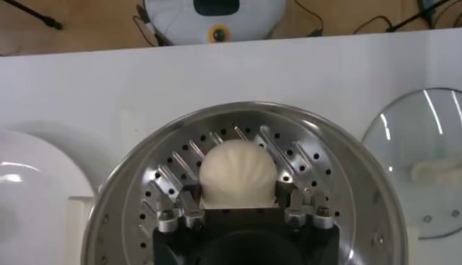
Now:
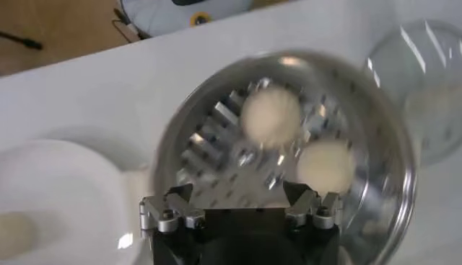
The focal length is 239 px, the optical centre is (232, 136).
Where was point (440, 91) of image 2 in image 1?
[453, 163]
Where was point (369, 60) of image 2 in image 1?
[380, 115]
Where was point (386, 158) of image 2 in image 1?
[373, 242]
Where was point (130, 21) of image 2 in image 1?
[149, 20]
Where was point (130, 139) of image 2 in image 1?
[107, 148]
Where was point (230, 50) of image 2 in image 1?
[233, 76]
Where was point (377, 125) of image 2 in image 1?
[370, 203]
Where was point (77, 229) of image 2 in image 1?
[30, 232]
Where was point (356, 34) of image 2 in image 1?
[372, 85]
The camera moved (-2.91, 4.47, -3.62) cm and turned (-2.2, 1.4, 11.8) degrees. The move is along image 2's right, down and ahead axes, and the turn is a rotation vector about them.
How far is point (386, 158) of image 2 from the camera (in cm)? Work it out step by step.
Match in image 1: (373, 242)
Lens distortion: small
Without the rotation = (373, 242) rotated by (2.2, -1.4, -11.8) degrees = (381, 200)
Shift in y = 200 - 158 = 42 px
Pixels from centre = 200 - 136 = 64 px
Depth = (focal length · move down - pixels from centre · move ahead) / shift = (239 · 4.47 - 64 · (-3.62)) / 42 = (1068.33 - (-231.68)) / 42 = 1300.01 / 42 = 31.0 cm
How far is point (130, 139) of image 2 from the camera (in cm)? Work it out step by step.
Match in image 1: (107, 148)
Lens distortion: small
Without the rotation = (107, 148) rotated by (2.2, -1.4, -11.8) degrees = (104, 165)
Shift in x = 104 - 130 = -26 px
Pixels from centre = 104 - 232 = -128 px
Depth = (focal length · move right - pixels from centre · move ahead) / shift = (239 · (-2.91) - (-128) · (-3.62)) / (-26) = (-695.49 - 463.36) / (-26) = -1158.85 / (-26) = 44.6 cm
